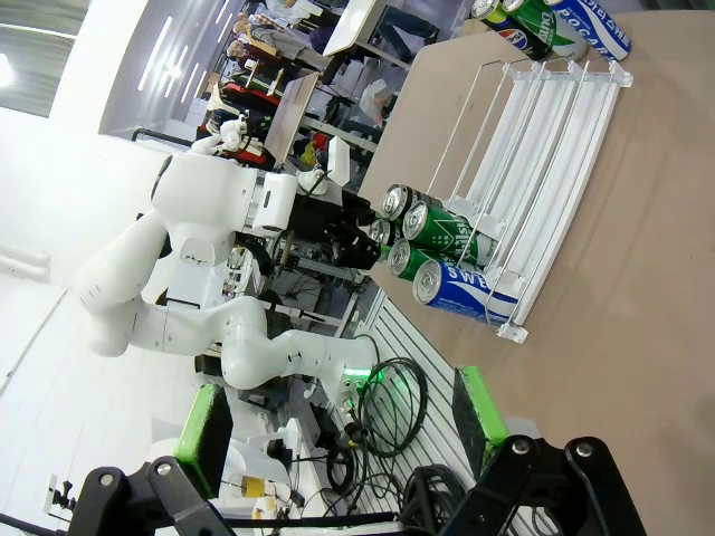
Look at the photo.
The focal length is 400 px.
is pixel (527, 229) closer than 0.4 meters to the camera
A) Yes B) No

B

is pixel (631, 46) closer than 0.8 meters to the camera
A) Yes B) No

A

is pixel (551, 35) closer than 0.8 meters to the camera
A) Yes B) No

A

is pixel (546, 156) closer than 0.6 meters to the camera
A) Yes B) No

A

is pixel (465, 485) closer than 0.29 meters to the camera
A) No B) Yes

A

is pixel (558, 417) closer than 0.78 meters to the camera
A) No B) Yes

B

